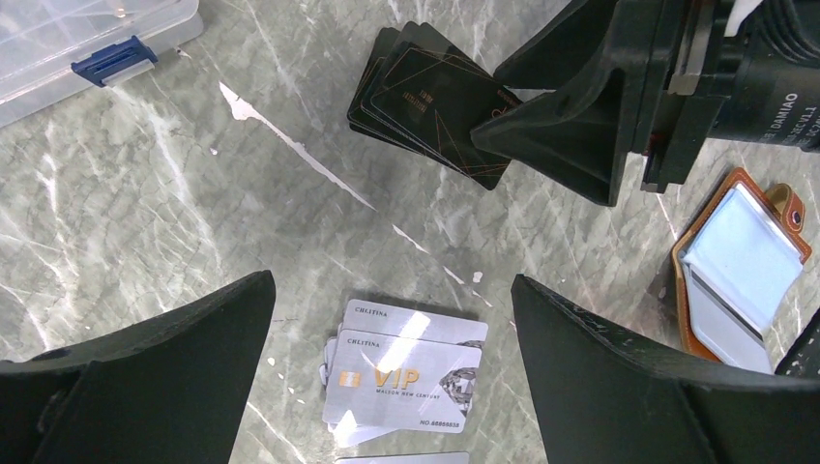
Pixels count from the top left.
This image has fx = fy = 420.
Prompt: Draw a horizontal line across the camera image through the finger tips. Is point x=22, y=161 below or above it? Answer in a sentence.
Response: In the camera image, point x=22, y=161 is above the finger tips.

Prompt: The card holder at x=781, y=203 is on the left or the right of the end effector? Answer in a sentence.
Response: Measured against the claw, the card holder at x=781, y=203 lies right.

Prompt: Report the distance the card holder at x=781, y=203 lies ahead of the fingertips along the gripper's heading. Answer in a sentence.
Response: In the gripper's forward direction, the gap from the tips to the card holder at x=781, y=203 measures 12.7 centimetres.

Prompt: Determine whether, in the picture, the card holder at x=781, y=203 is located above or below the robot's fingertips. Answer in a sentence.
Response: In the picture, the card holder at x=781, y=203 is above the robot's fingertips.

